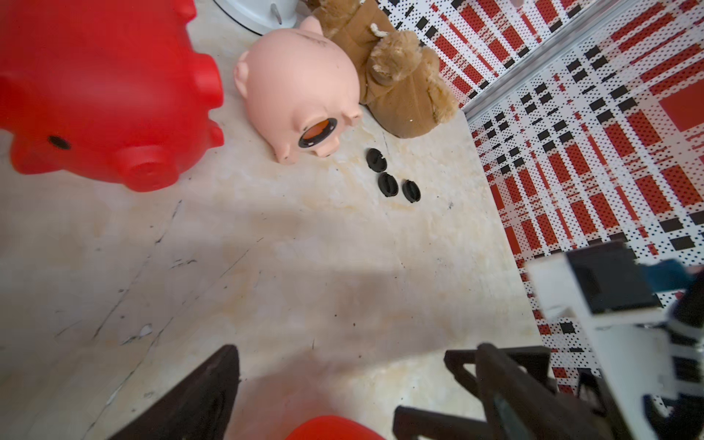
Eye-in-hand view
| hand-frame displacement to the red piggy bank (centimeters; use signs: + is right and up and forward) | (-11.6, +8.6, +6.8) |
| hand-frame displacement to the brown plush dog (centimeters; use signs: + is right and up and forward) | (+7.6, +7.0, +31.5) |
